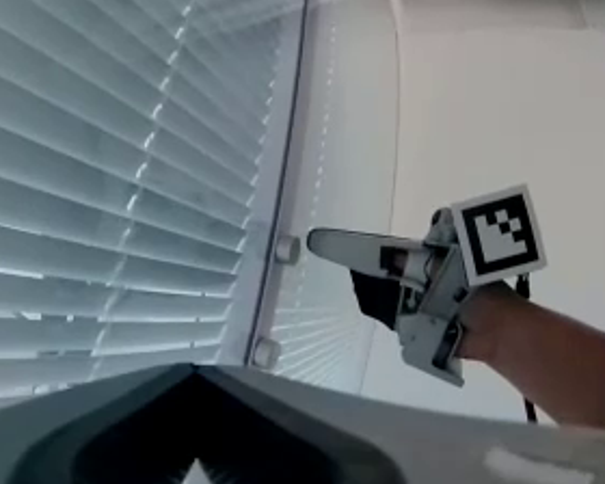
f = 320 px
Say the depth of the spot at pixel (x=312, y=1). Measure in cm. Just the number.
42.4
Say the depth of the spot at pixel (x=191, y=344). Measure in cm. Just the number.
27.4
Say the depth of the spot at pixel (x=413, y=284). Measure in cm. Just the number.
28.8
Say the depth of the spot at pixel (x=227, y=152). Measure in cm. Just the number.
28.4
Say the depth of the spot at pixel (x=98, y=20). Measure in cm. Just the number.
13.7
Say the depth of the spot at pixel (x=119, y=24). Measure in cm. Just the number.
15.2
